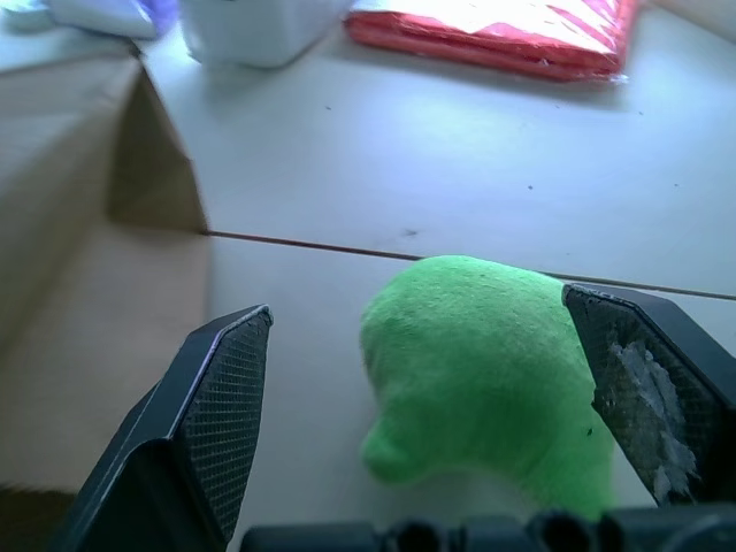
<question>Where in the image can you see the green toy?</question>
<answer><488, 362></answer>
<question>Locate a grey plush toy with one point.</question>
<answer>Not in the image.</answer>
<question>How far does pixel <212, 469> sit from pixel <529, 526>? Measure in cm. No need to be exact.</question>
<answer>5</answer>
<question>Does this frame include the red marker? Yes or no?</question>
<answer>No.</answer>
